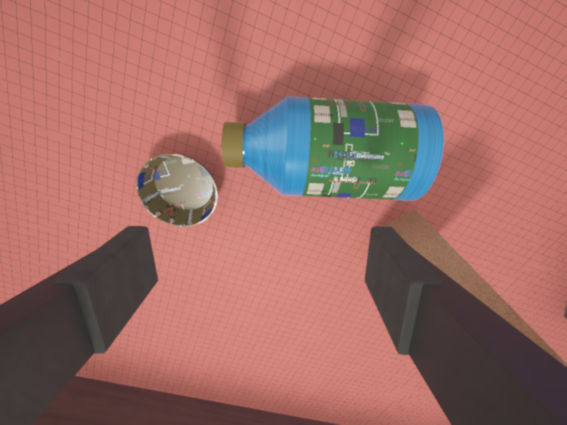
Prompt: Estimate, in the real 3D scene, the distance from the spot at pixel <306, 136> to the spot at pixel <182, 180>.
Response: Roughly 120 millimetres.

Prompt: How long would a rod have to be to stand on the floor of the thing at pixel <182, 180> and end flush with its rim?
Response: Roughly 17 millimetres.

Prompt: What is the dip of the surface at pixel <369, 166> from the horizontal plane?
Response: Roughly 0 degrees.

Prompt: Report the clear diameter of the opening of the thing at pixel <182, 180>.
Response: Roughly 59 millimetres.

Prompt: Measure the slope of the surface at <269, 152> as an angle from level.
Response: Roughly 37 degrees.

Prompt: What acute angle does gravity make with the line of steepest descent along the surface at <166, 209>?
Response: Roughly 21 degrees.

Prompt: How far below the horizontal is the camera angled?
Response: Roughly 62 degrees.

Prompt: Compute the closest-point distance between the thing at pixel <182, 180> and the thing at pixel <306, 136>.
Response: Roughly 19 millimetres.

